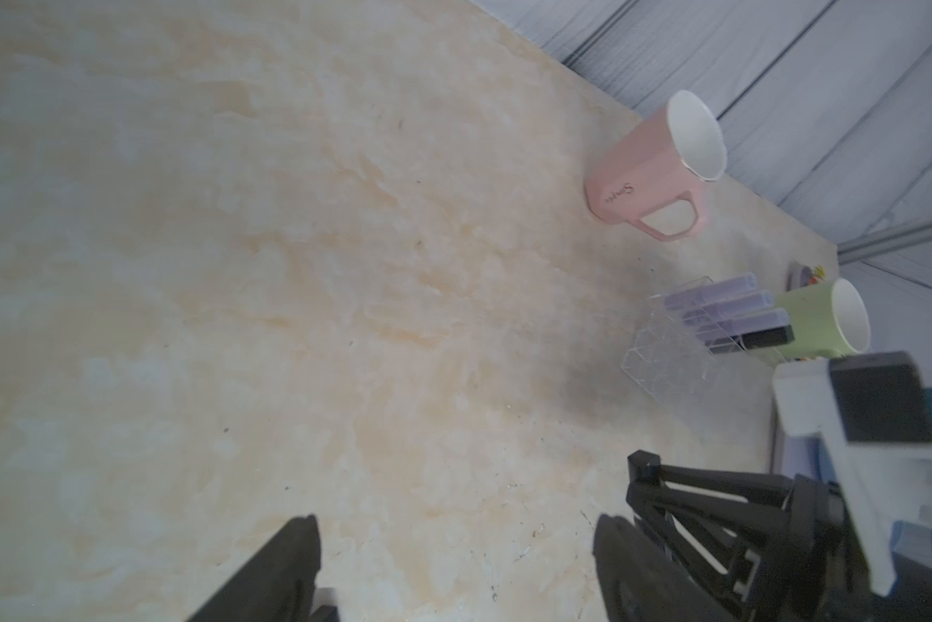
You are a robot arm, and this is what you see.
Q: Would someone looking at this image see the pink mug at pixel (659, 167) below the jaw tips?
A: No.
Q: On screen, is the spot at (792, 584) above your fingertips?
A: No.
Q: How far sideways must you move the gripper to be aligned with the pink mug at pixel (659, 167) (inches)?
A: It's 7.6 inches right.
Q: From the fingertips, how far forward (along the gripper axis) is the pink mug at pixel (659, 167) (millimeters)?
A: Around 287 millimeters to go.
